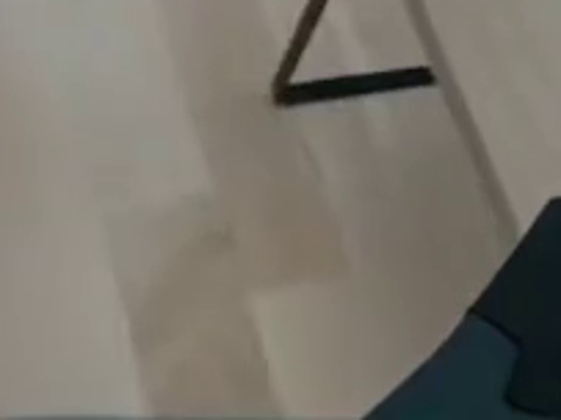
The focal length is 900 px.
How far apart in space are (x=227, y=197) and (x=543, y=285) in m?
0.337

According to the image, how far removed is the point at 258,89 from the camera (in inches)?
17.39

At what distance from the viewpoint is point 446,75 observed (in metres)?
0.288

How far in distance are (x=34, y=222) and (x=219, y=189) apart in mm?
75

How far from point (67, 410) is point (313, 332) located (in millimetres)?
97

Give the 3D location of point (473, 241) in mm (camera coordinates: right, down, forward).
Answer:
(94, 16, 429)

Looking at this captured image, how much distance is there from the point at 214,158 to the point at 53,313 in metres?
0.093

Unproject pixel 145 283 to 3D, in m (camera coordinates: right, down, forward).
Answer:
(-0.052, 0.028, 0.390)

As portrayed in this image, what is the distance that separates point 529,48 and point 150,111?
19.1 cm

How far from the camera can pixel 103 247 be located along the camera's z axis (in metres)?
0.393

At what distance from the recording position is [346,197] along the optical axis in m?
0.426

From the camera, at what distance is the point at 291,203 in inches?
16.51

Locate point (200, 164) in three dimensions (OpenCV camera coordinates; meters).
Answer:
(-0.033, -0.021, 0.419)

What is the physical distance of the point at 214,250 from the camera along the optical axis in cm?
40.2

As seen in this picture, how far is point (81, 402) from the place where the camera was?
0.366 meters

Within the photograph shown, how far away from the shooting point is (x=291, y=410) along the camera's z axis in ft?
1.243

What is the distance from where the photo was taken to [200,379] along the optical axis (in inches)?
14.87

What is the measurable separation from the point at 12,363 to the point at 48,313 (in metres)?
0.022
